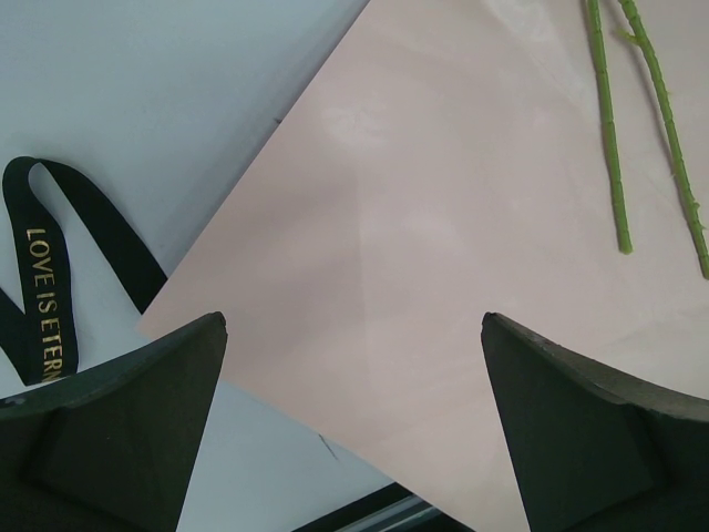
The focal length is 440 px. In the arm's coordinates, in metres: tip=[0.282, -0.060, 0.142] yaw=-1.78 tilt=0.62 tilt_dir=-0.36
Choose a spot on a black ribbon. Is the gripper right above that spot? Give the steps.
Black ribbon: pixel (38, 338)
Where the gripper would land: (335, 245)
Gap right in the picture ~ -0.176 m
Gap up in the picture ~ -0.048 m
Picture right, in the arm's axes = (cos(yaw), sin(yaw)) = (cos(-1.78), sin(-1.78)) = (-0.208, -0.978)
Picture up, in the arm's axes = (-sin(yaw), cos(yaw)) = (0.978, -0.208)
Move = gap right * picture right + gap up * picture up = -0.176 * (-0.208, -0.978) + (-0.048) * (0.978, -0.208) = (-0.010, 0.182) m
Goal = tip + move = (0.282, -0.060) + (-0.010, 0.182) = (0.272, 0.122) m
Distance to move = sqrt((-0.010)**2 + 0.182**2) = 0.182 m
Lined up (within 0.02 m)? 0.182 >= 0.02, so no
